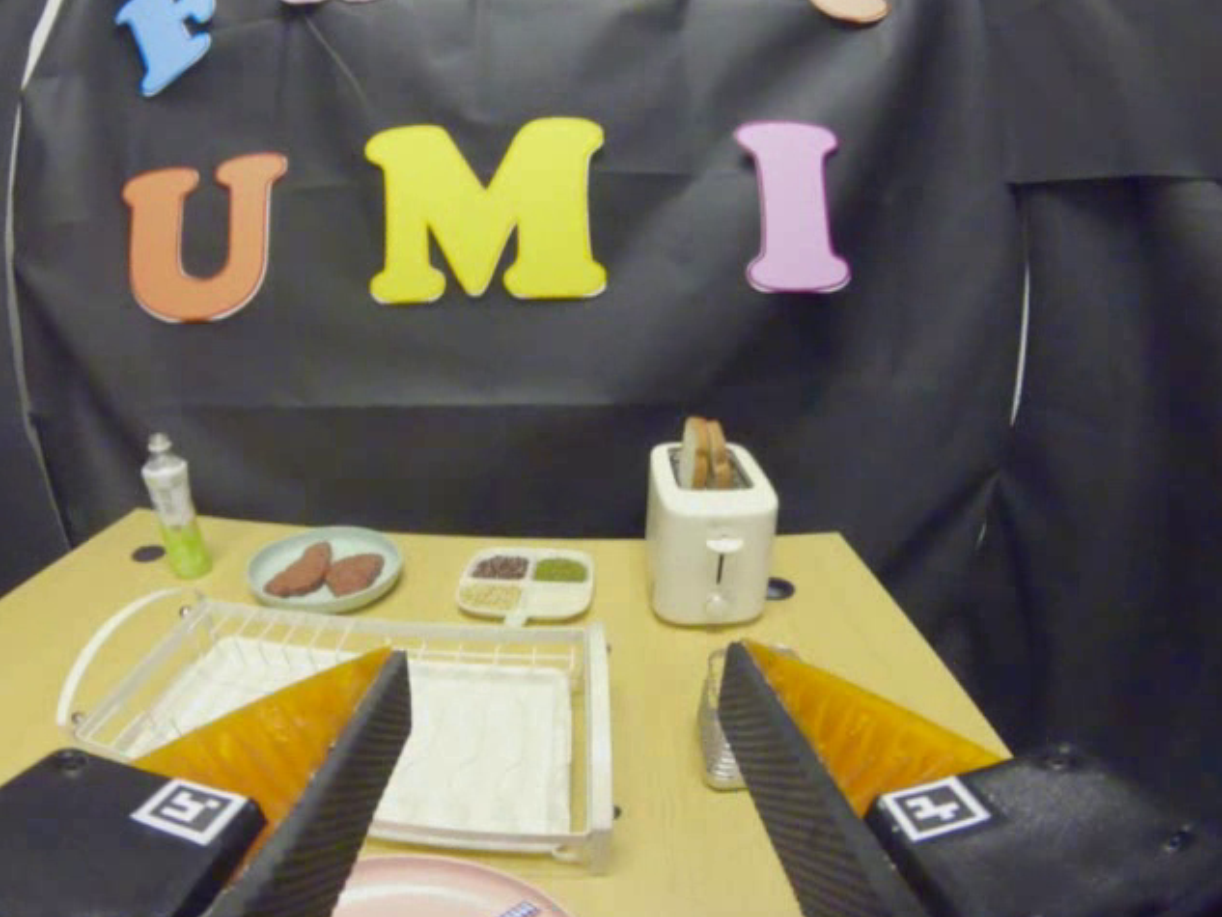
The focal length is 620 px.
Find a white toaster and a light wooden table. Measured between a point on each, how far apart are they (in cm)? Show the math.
White toaster: pixel (711, 531), depth ≈ 60.2 cm
Light wooden table: pixel (668, 865), depth ≈ 30.2 cm
Gap in the image plane ≈ 22.4 cm
Depth gap = 60.2 − 30.2 = 30.0 cm
Total distance = √(gap in the image plane² + depth gap²) = √(22.4² + 30.0²) = 37.4 cm
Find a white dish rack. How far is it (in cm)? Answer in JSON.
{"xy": [493, 740], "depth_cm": 44.0}
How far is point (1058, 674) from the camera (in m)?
0.669
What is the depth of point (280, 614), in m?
0.526
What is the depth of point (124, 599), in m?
0.592
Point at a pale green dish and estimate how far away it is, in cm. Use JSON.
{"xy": [325, 603], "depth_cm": 63.5}
